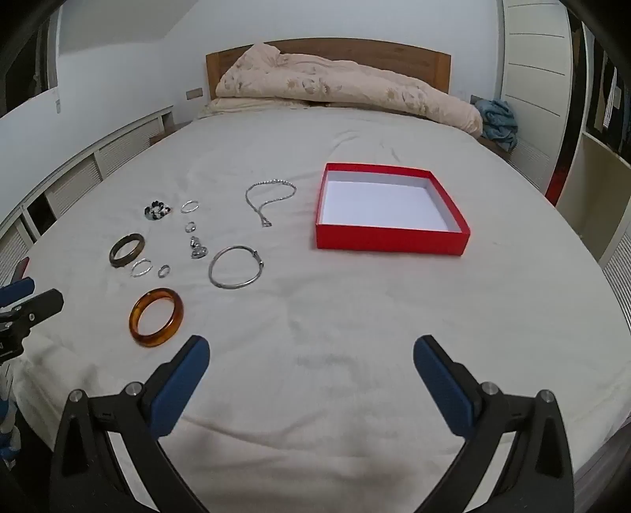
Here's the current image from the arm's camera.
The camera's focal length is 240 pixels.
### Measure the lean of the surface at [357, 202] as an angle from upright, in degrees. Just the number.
89

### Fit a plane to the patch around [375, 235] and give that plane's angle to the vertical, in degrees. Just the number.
1

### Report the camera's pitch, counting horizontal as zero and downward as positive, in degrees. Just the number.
43

